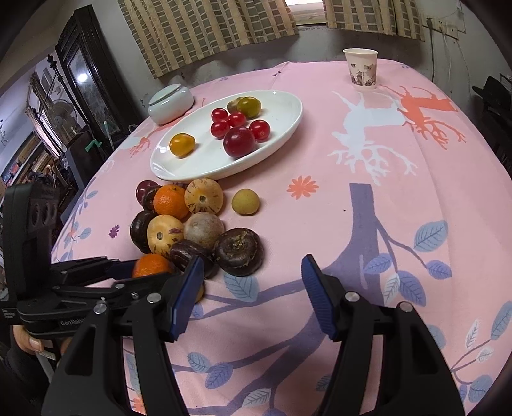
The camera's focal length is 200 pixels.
Input: The small tan fruit seen at [244, 203] — how wide is it in reality in cm? Return JSON.
Output: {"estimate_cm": 3}
Input: Which has the larger depth value, the pale ceramic jar seen at [171, 101] or the red fruit seen at [239, 140]? Return JSON.
Output: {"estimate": "pale ceramic jar"}
